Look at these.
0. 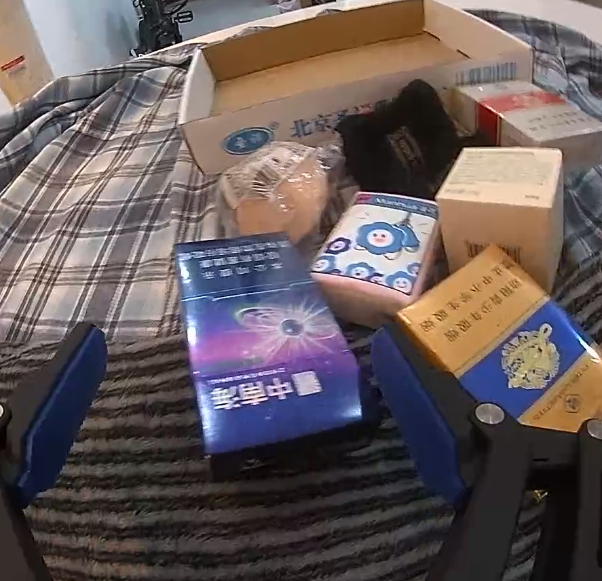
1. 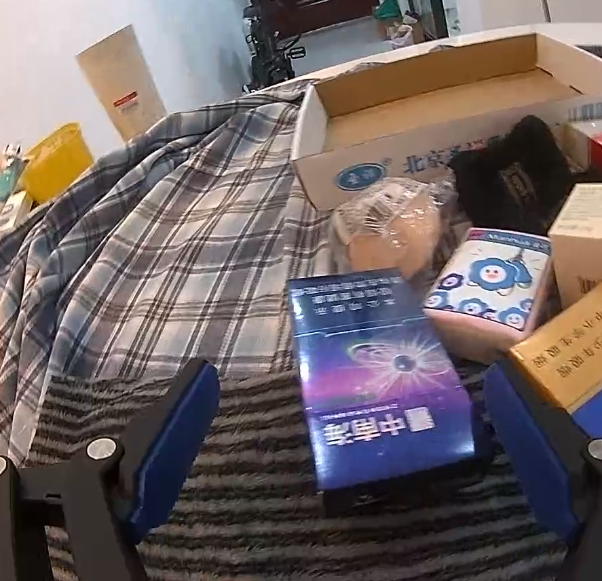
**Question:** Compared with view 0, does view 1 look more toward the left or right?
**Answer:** Left.

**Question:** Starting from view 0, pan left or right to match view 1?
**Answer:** Left.

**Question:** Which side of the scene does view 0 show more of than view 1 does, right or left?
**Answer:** Right.

